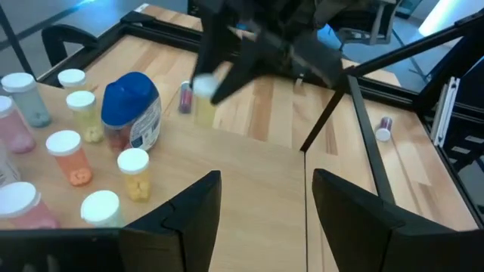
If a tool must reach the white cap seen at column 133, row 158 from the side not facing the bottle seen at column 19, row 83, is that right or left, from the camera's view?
right
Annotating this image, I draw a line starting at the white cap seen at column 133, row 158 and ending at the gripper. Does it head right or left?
right
